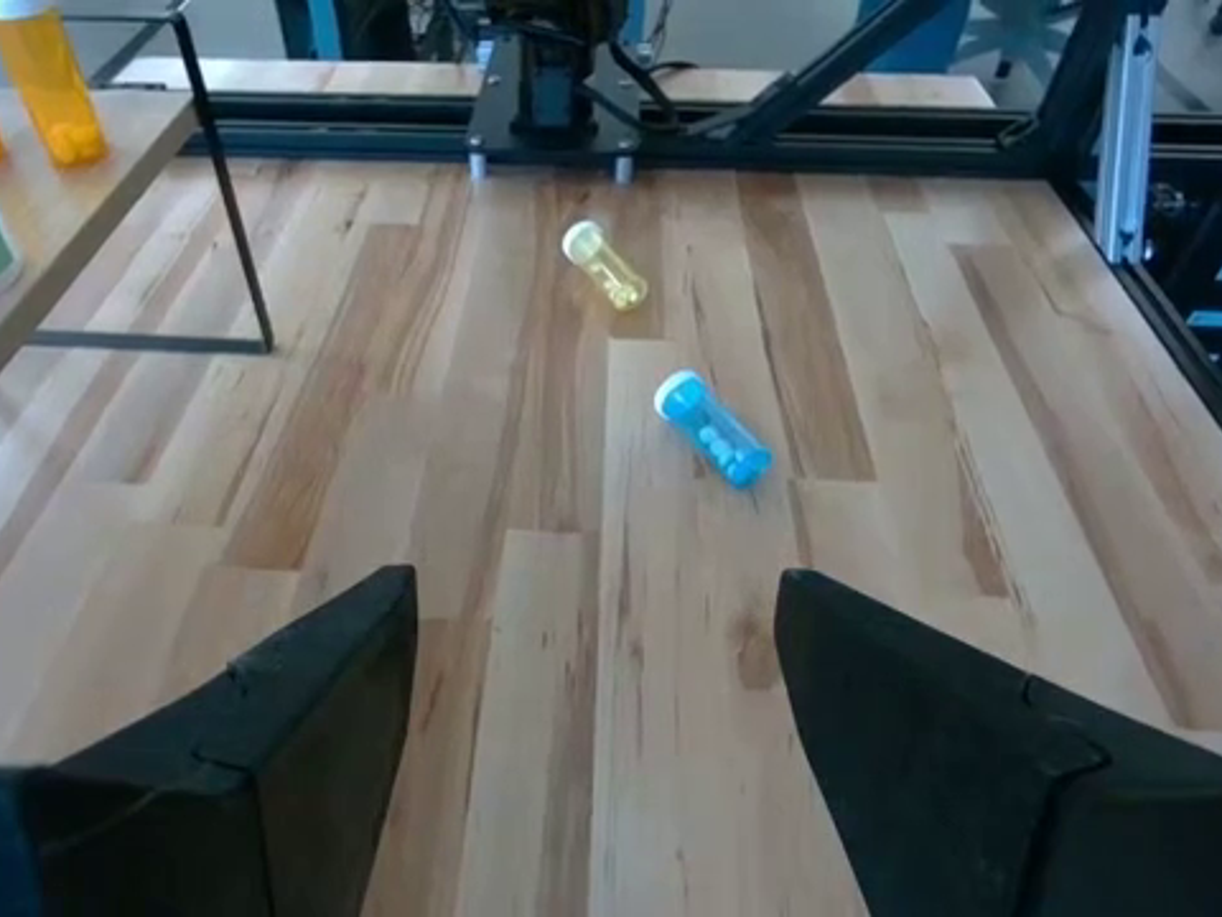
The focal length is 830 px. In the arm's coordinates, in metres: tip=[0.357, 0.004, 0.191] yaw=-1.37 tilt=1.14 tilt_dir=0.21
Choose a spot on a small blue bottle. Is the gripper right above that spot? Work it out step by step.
Small blue bottle: at (731, 449)
Going straight down, the gripper lands: below the image
Gap right in the image: about 0.078 m
Gap up in the image: about 0.225 m
Image right, in the arm's axes = (cos(yaw), sin(yaw)) = (cos(-1.37), sin(-1.37)) = (0.199, -0.980)
Image up, in the arm's axes = (-sin(yaw), cos(yaw)) = (0.980, 0.199)
Move = gap right * image right + gap up * image up = 0.078 * (0.199, -0.980) + 0.225 * (0.980, 0.199) = (0.236, -0.032) m
New position = tip + move = (0.357, 0.004) + (0.236, -0.032) = (0.593, -0.028) m
Distance to move = sqrt(0.236^2 + (-0.032)^2) = 0.238 m
Lined up (within 0.02 m)? 0.238 >= 0.02, so no
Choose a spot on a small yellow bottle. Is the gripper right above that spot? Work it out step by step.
Small yellow bottle: at (586, 245)
Going straight down, the gripper lands: below the image
Gap right in the image: about 0.014 m
Gap up in the image: about 0.395 m
Image right, in the arm's axes = (cos(yaw), sin(yaw)) = (cos(-1.37), sin(-1.37)) = (0.199, -0.980)
Image up, in the arm's axes = (-sin(yaw), cos(yaw)) = (0.980, 0.199)
Move = gap right * image right + gap up * image up = 0.014 * (0.199, -0.980) + 0.395 * (0.980, 0.199) = (0.390, 0.065) m
New position = tip + move = (0.357, 0.004) + (0.390, 0.065) = (0.747, 0.069) m
Distance to move = sqrt(0.390^2 + 0.065^2) = 0.395 m
Lined up (within 0.02 m)? 0.395 >= 0.02, so no
